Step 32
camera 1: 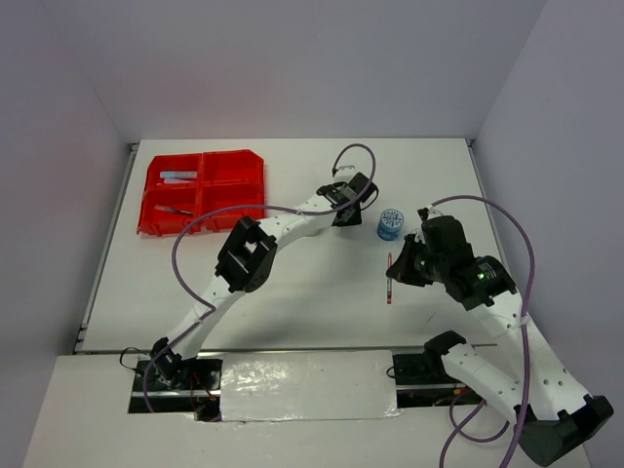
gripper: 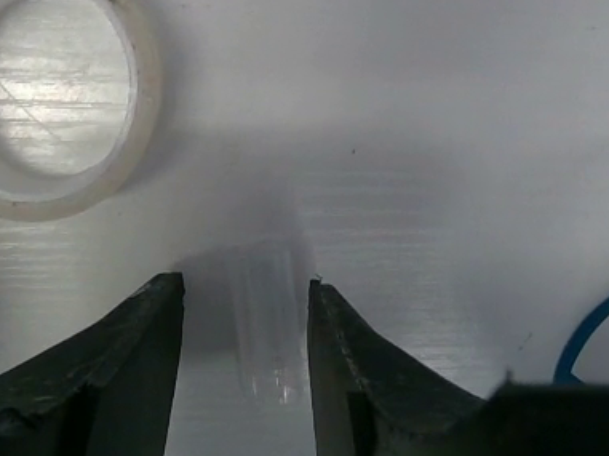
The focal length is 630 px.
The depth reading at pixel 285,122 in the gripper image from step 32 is 0.146 metres.
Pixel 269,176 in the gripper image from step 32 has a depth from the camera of 0.148 metres.
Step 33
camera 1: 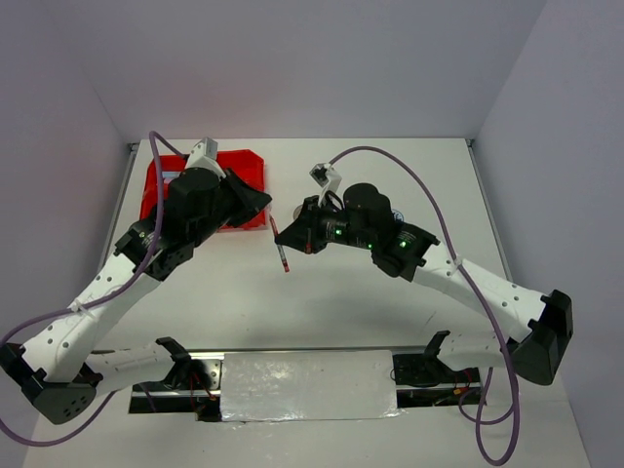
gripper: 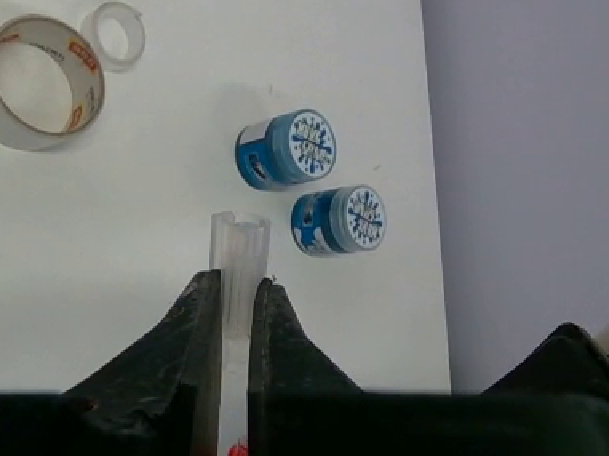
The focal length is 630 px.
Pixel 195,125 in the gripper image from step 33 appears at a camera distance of 0.553 metres.
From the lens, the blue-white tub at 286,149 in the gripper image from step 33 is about 0.538 metres away.
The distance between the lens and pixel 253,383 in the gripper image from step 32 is 0.160 metres.
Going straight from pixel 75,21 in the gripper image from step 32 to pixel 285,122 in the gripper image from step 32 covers 0.051 metres.
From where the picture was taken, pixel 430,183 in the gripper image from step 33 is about 0.822 metres away.
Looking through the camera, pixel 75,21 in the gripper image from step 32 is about 0.131 metres away.
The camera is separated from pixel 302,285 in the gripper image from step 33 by 0.633 metres.
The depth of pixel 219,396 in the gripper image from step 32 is 0.159 metres.
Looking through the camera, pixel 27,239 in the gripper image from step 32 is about 0.141 metres away.
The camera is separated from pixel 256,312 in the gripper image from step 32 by 0.156 metres.
